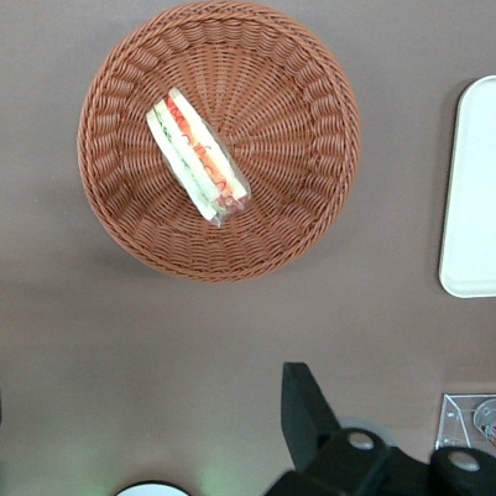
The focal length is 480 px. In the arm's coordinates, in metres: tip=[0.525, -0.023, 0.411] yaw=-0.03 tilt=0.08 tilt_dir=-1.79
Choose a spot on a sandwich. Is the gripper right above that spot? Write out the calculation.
Sandwich: at (199, 155)
Spot straight below the gripper: (172, 178)
Gap right in the picture: about 0.028 m
Gap up in the picture: about 0.035 m
Picture right, in the arm's axes = (cos(yaw), sin(yaw)) = (cos(-0.03), sin(-0.03)) = (1.000, -0.030)
Picture up, in the arm's axes = (-sin(yaw), cos(yaw)) = (0.030, 1.000)
Move = gap right * picture right + gap up * picture up = 0.028 * (1.000, -0.030) + 0.035 * (0.030, 1.000) = (0.029, 0.034) m
Goal = tip + move = (0.525, -0.023) + (0.029, 0.034) = (0.554, 0.011) m
Length of the move = sqrt(0.029^2 + 0.034^2) = 0.045 m
Lined up (within 0.02 m)? 0.045 >= 0.02, so no
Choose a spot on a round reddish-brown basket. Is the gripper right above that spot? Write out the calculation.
Round reddish-brown basket: at (301, 73)
Spot straight below the gripper: (172, 178)
Gap right in the picture: about 0.137 m
Gap up in the picture: about 0.113 m
Picture right, in the arm's axes = (cos(yaw), sin(yaw)) = (cos(-0.03), sin(-0.03)) = (1.000, -0.030)
Picture up, in the arm's axes = (-sin(yaw), cos(yaw)) = (0.030, 1.000)
Move = gap right * picture right + gap up * picture up = 0.137 * (1.000, -0.030) + 0.113 * (0.030, 1.000) = (0.140, 0.109) m
Goal = tip + move = (0.525, -0.023) + (0.140, 0.109) = (0.665, 0.086) m
Length of the move = sqrt(0.140^2 + 0.109^2) = 0.177 m
Lined up (within 0.02 m)? 0.177 >= 0.02, so no
